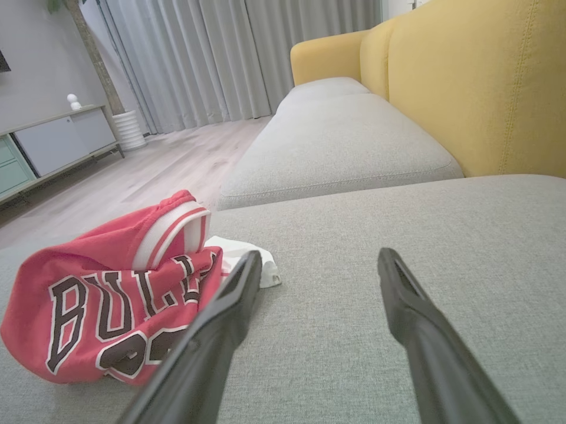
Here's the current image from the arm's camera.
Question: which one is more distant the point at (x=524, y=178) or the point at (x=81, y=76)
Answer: The point at (x=81, y=76)

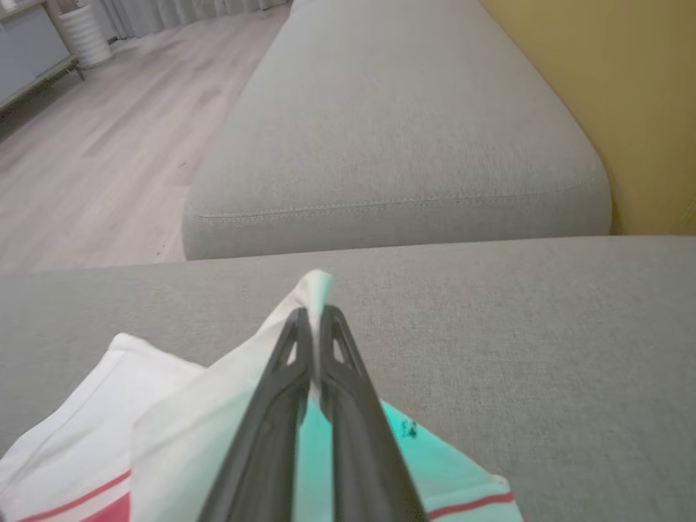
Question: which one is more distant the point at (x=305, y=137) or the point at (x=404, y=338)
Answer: The point at (x=305, y=137)

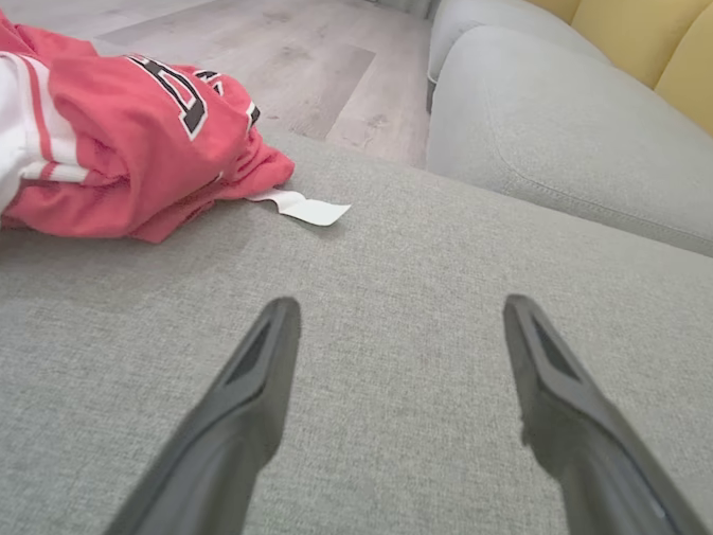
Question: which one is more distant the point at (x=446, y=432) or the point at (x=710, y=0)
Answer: The point at (x=710, y=0)

